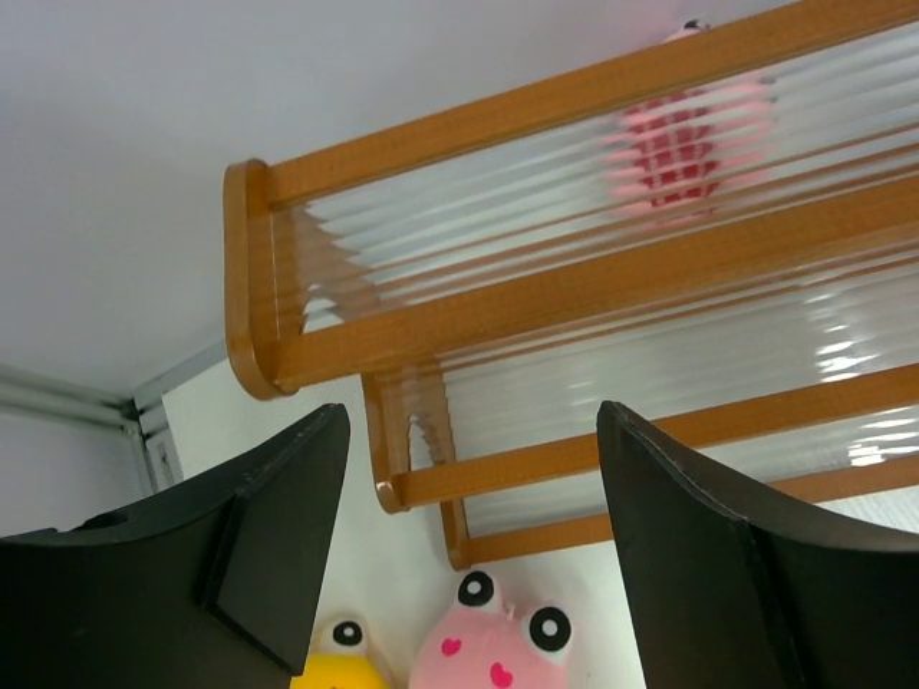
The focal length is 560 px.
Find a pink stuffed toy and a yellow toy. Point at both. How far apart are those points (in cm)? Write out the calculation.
Pink stuffed toy: pixel (483, 646), depth ≈ 37.1 cm
Yellow toy: pixel (339, 663), depth ≈ 40.9 cm
Difference across the image ≈ 11.0 cm
Depth difference = 40.9 − 37.1 = 3.8 cm
Straight-line distance = √(difference across the image² + depth difference²) = √(11.0² + 3.8²) = 11.6 cm
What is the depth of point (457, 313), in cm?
21.0
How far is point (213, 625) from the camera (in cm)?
7.5
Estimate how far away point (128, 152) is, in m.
0.376
